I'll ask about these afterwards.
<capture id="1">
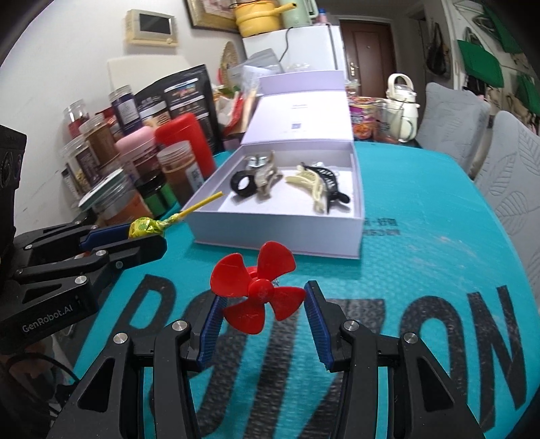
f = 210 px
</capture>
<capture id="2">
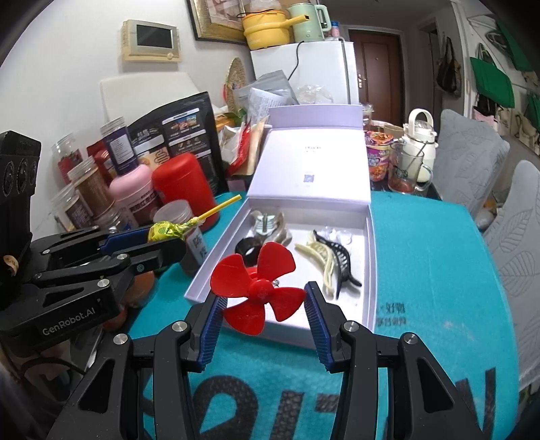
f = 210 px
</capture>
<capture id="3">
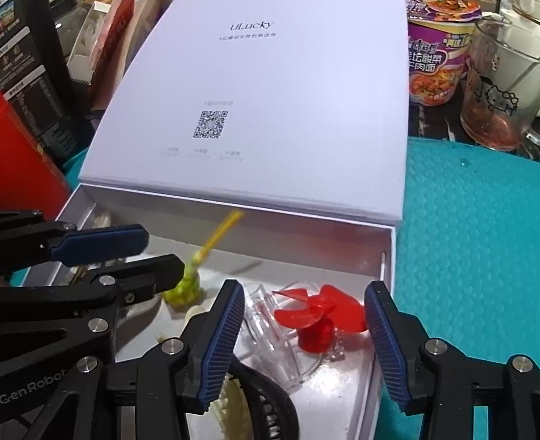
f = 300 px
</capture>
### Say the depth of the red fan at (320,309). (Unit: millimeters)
142 mm

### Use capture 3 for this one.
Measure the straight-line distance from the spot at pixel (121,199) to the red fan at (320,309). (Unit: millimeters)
148 mm

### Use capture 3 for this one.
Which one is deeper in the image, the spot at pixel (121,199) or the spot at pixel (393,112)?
the spot at pixel (121,199)

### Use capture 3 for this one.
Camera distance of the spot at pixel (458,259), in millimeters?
166 mm

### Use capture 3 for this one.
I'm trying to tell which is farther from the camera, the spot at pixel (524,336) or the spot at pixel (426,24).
the spot at pixel (426,24)

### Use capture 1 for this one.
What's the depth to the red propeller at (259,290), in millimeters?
105 mm

